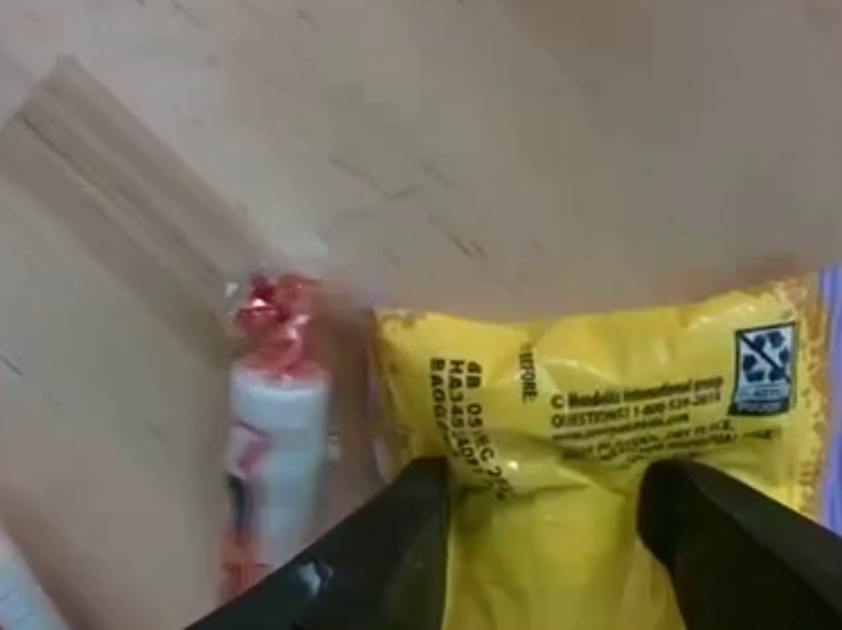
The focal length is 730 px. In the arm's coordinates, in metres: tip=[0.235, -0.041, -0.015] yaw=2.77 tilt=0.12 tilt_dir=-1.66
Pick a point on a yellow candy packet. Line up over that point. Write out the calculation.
Yellow candy packet: at (599, 426)
Spot straight below the gripper: (576, 500)
Error right in the image ~ 0.002 m
Error up in the image ~ 0.015 m
Image right, in the arm's axes = (cos(yaw), sin(yaw)) = (cos(2.77), sin(2.77)) = (-0.932, 0.363)
Image up, in the arm's axes = (-sin(yaw), cos(yaw)) = (-0.363, -0.932)
Move = error right * image right + error up * image up = 0.002 * (-0.932, 0.363) + 0.015 * (-0.363, -0.932) = (-0.007, -0.013) m
New position = tip + move = (0.235, -0.041) + (-0.007, -0.013) = (0.228, -0.054) m
Length of the move = sqrt((-0.007)**2 + (-0.013)**2) = 0.015 m
Lined up before the move (within 0.02 m)? 0.015 < 0.02, so yes
